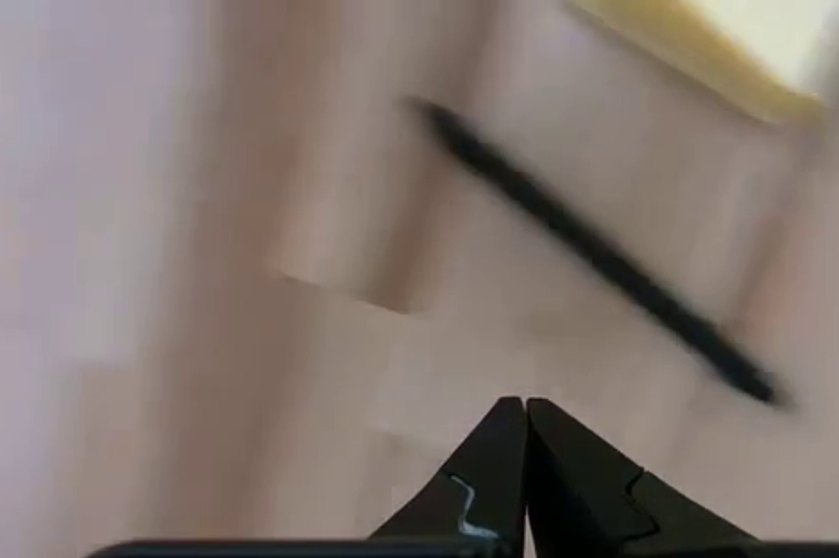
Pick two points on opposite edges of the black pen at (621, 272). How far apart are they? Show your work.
Actual size ≈ 14.7 cm
Edge pixels: (415, 101), (780, 403)
Apparent size = √((780 - 415)² + (403 - 101)²) = 474 px
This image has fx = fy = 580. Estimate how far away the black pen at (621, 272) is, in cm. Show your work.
Depth = focal length · actual size / apparent size = 580 · 14.7 / 474 = 18.0 cm
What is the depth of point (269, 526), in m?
0.20
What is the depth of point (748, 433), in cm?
18.9
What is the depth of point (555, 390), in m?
0.19
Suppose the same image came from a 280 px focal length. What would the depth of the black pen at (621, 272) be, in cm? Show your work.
Depth = focal length · actual size / apparent size = 280 · 14.7 / 474 = 8.7 cm
